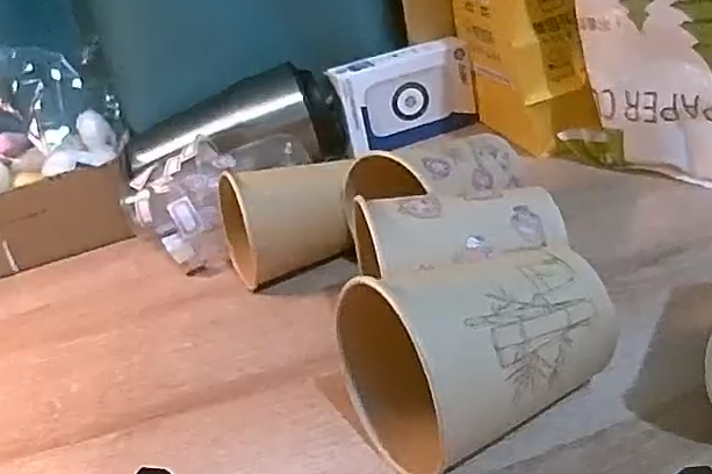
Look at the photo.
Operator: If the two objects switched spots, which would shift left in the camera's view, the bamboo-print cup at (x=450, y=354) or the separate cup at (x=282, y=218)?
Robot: The bamboo-print cup.
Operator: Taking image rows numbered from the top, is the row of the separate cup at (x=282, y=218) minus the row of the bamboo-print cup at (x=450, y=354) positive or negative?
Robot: Negative.
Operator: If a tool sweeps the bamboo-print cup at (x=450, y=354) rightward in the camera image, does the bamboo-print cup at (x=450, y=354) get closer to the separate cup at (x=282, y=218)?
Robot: No.
